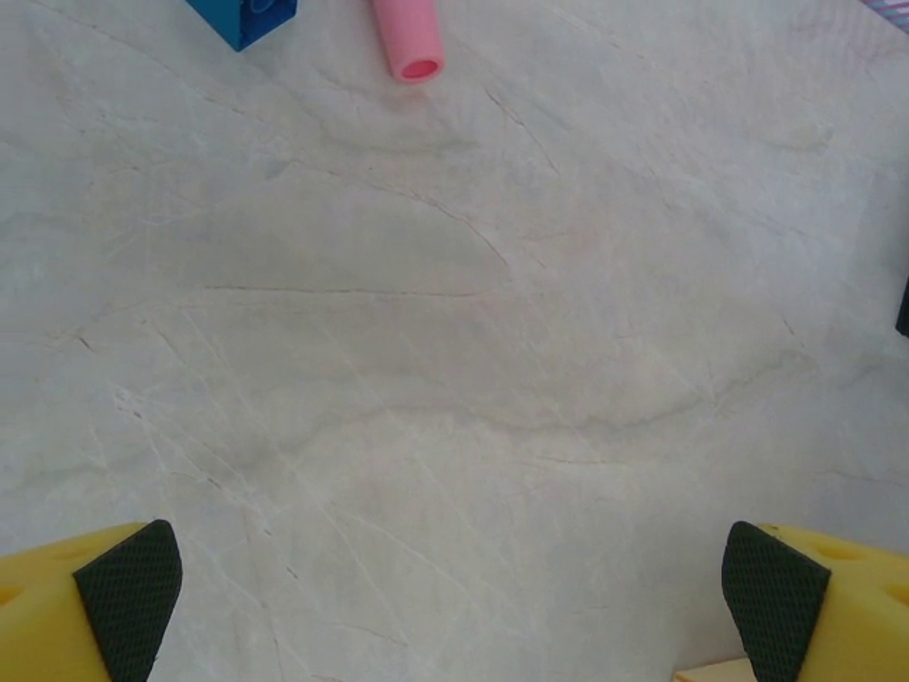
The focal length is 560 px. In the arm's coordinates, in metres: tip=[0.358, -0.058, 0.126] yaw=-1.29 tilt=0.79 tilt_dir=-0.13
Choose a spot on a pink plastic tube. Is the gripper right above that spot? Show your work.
Pink plastic tube: pixel (408, 36)
Spot straight below the gripper: (330, 521)
Error right in the picture ~ 0.017 m
Error up in the picture ~ 0.182 m
Picture right, in the arm's axes = (cos(yaw), sin(yaw)) = (cos(-1.29), sin(-1.29)) = (0.277, -0.961)
Picture up, in the arm's axes = (-sin(yaw), cos(yaw)) = (0.961, 0.277)
Move = error right * picture right + error up * picture up = 0.017 * (0.277, -0.961) + 0.182 * (0.961, 0.277) = (0.180, 0.034) m
Goal = tip + move = (0.358, -0.058) + (0.180, 0.034) = (0.538, -0.024) m
Distance to move = sqrt(0.180**2 + 0.034**2) = 0.183 m
Lined up (within 0.02 m)? 0.183 >= 0.02, so no
